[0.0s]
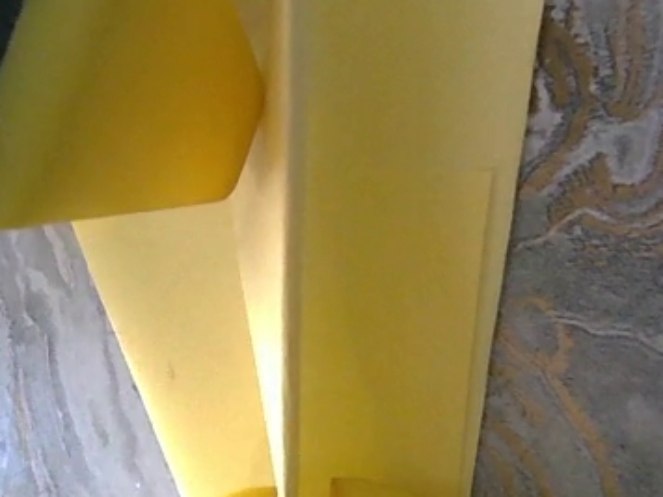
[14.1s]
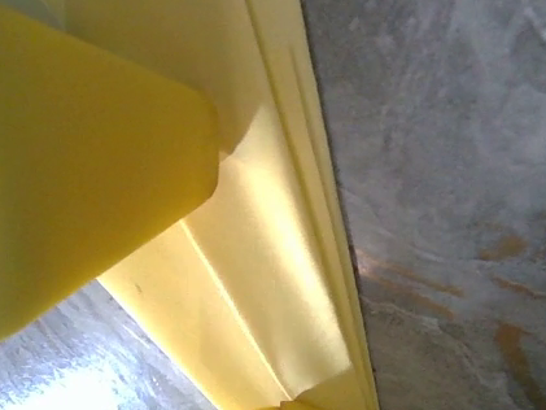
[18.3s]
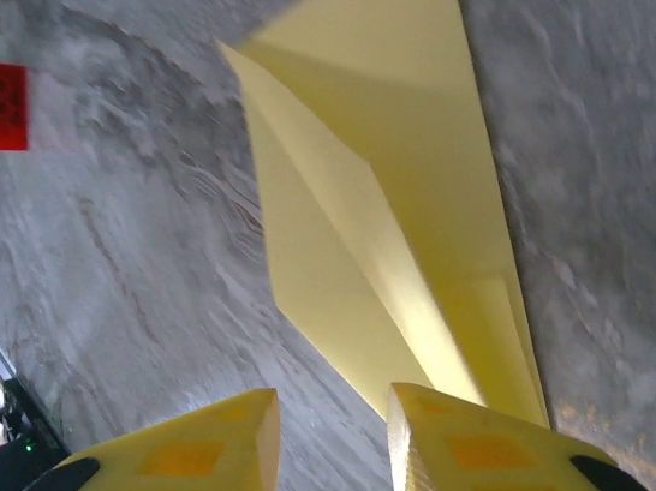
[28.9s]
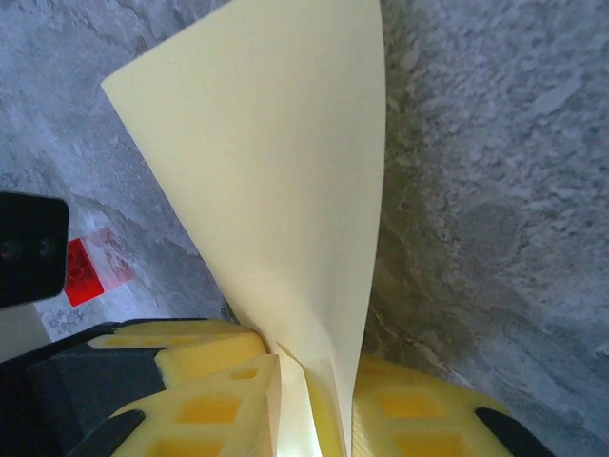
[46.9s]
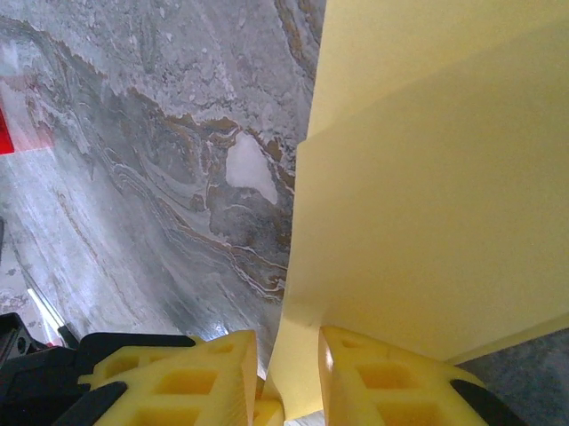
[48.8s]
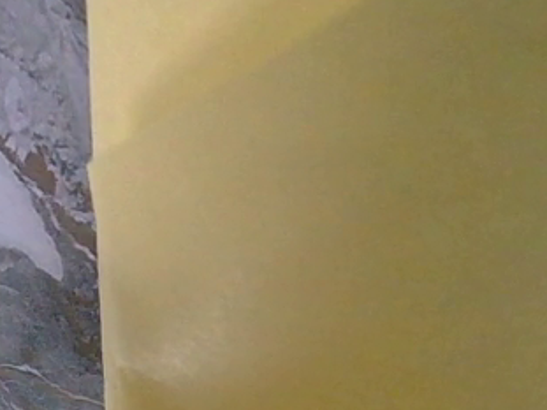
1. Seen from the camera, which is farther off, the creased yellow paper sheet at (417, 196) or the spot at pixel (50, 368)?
In terms of distance to the camera, between the creased yellow paper sheet at (417, 196) and the spot at pixel (50, 368) the larger belongs to the spot at pixel (50, 368).
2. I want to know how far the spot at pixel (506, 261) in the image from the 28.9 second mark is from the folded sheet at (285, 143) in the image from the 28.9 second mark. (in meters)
Going straight from the spot at pixel (506, 261) in the image from the 28.9 second mark to the folded sheet at (285, 143) in the image from the 28.9 second mark covers 0.051 m.
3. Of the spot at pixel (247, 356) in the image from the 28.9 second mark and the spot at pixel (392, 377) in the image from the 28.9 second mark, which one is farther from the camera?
Ranking the spot at pixel (392, 377) in the image from the 28.9 second mark and the spot at pixel (247, 356) in the image from the 28.9 second mark by depth, the farther comes out as the spot at pixel (247, 356) in the image from the 28.9 second mark.
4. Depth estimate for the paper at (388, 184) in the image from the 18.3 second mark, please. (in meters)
The camera sees the paper at (388, 184) in the image from the 18.3 second mark at a depth of 0.149 m.
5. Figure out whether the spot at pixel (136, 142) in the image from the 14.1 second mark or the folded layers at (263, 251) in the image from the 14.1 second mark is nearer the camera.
The nearer to the camera, of the folded layers at (263, 251) in the image from the 14.1 second mark and the spot at pixel (136, 142) in the image from the 14.1 second mark, is the spot at pixel (136, 142) in the image from the 14.1 second mark.
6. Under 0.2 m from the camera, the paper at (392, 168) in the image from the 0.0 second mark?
Yes.
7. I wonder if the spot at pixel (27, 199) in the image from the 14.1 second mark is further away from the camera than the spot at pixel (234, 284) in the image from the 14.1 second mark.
No.
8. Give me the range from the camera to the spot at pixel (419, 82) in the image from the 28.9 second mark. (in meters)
Looking through the camera, the spot at pixel (419, 82) in the image from the 28.9 second mark is about 0.062 m away.
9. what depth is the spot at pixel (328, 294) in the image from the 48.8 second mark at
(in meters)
The spot at pixel (328, 294) in the image from the 48.8 second mark has a depth from the camera of 0.063 m.
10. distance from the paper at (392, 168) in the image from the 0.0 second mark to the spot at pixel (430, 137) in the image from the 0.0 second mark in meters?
From the paper at (392, 168) in the image from the 0.0 second mark to the spot at pixel (430, 137) in the image from the 0.0 second mark it is 0.007 m.
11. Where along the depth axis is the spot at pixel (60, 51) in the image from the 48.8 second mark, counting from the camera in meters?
By my estimate, the spot at pixel (60, 51) in the image from the 48.8 second mark is 0.073 m from the camera.
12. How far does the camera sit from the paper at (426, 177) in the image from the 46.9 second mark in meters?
The distance between the camera and the paper at (426, 177) in the image from the 46.9 second mark comes out to 0.064 m.
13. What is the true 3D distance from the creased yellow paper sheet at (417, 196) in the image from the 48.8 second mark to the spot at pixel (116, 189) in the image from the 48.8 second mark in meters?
The actual distance between the creased yellow paper sheet at (417, 196) in the image from the 48.8 second mark and the spot at pixel (116, 189) in the image from the 48.8 second mark is close to 0.034 m.
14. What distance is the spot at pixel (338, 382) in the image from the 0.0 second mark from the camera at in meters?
From the lens, the spot at pixel (338, 382) in the image from the 0.0 second mark is about 0.095 m away.
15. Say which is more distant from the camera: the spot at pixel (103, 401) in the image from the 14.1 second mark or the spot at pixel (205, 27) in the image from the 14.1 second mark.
As for the spot at pixel (103, 401) in the image from the 14.1 second mark and the spot at pixel (205, 27) in the image from the 14.1 second mark, the farther away is the spot at pixel (103, 401) in the image from the 14.1 second mark.
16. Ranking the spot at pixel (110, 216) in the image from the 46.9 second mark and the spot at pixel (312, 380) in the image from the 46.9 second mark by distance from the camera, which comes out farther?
Of the pair the spot at pixel (110, 216) in the image from the 46.9 second mark and the spot at pixel (312, 380) in the image from the 46.9 second mark, the one farther out is the spot at pixel (110, 216) in the image from the 46.9 second mark.
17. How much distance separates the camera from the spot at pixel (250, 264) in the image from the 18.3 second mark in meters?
Seen from the camera, the spot at pixel (250, 264) in the image from the 18.3 second mark lies at a depth of 0.201 m.
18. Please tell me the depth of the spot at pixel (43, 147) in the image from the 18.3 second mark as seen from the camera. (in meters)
In camera coordinates, the spot at pixel (43, 147) in the image from the 18.3 second mark has a depth of 0.343 m.
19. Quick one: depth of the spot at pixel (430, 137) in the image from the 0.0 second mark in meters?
From the lens, the spot at pixel (430, 137) in the image from the 0.0 second mark is about 0.094 m away.
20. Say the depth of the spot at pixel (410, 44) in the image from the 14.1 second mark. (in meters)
The distance between the camera and the spot at pixel (410, 44) in the image from the 14.1 second mark comes out to 0.062 m.
